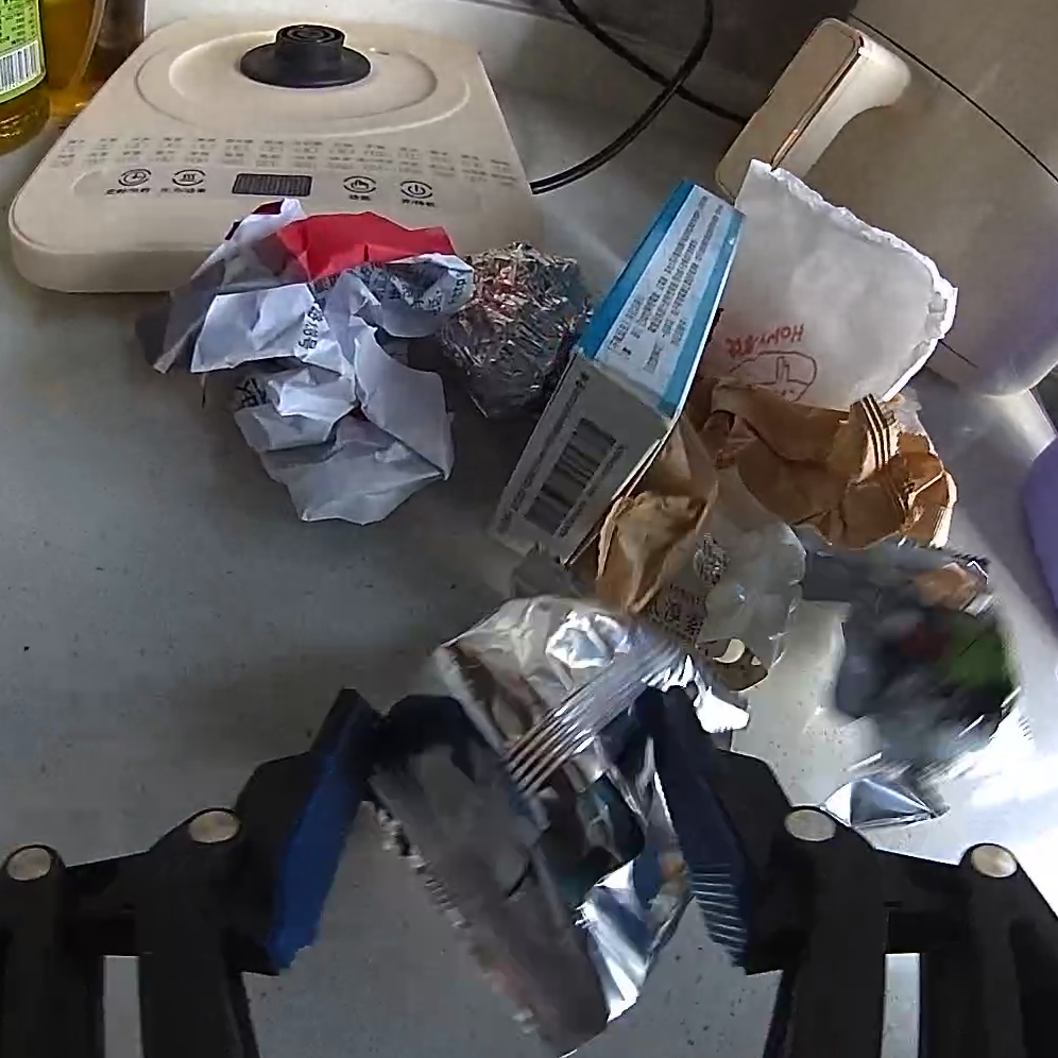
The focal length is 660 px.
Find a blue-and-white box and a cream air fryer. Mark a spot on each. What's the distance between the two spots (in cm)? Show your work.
Blue-and-white box: at (617, 402), depth ≈ 11.1 cm
Cream air fryer: at (977, 142), depth ≈ 19.4 cm
Offset across the image ≈ 24.5 cm
Depth offset = 19.4 − 11.1 = 8.3 cm
Distance = √(offset across the image² + depth offset²) = √(24.5² + 8.3²) = 25.9 cm
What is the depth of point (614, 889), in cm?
8.7
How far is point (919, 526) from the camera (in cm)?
16.9
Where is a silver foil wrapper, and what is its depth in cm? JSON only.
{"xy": [564, 886], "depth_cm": 8.5}
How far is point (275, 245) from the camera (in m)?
0.11
